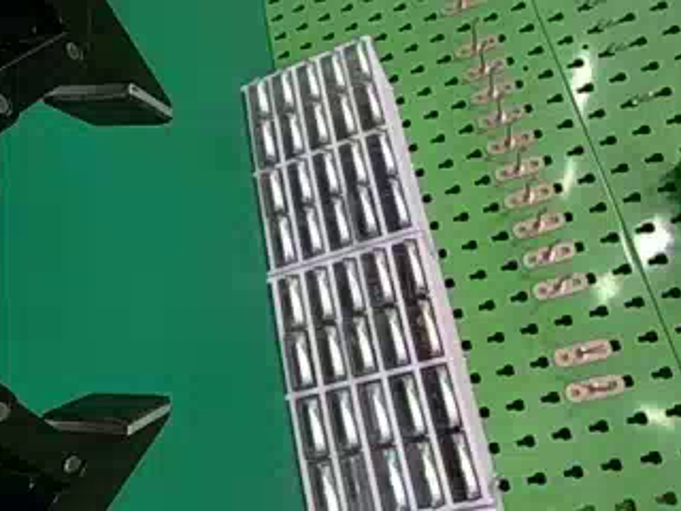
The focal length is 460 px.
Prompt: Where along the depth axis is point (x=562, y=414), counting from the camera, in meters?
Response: 0.612 meters

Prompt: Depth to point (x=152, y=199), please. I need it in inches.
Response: 18.6 inches

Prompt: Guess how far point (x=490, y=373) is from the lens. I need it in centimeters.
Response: 66.0 centimeters

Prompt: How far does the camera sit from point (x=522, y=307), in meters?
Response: 0.666 meters

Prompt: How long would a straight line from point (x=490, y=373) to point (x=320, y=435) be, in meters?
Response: 0.266 meters

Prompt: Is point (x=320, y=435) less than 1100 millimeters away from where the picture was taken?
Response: yep

